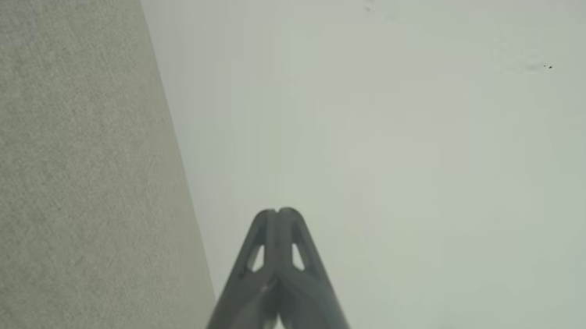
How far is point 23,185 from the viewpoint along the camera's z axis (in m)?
0.185

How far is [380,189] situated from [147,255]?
1.528ft

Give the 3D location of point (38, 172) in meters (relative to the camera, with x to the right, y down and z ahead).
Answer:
(-0.131, 0.004, 0.196)

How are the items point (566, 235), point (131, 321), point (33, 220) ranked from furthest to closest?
point (566, 235)
point (131, 321)
point (33, 220)

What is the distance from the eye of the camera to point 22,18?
0.195 m

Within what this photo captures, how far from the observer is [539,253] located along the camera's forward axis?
73.6 cm

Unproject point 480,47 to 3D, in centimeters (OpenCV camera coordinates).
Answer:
(27.1, -17.0, 56.6)

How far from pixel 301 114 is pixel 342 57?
4.23 inches

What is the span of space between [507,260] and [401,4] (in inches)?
21.03

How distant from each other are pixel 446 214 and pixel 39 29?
669 millimetres

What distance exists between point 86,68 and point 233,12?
0.340 meters

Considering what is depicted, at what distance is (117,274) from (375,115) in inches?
18.28

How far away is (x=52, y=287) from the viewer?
19.8 cm

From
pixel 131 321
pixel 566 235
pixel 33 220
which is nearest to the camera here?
pixel 33 220

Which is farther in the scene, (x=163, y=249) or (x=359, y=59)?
(x=359, y=59)

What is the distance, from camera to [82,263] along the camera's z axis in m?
0.225

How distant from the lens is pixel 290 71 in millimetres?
588

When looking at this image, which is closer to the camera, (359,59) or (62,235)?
(62,235)

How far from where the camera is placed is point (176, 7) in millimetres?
547

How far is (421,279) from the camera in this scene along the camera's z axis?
0.783m

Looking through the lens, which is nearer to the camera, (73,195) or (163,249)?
(73,195)

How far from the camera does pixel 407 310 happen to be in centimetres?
82.7

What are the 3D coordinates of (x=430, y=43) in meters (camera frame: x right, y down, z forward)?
(0.196, -0.175, 0.565)
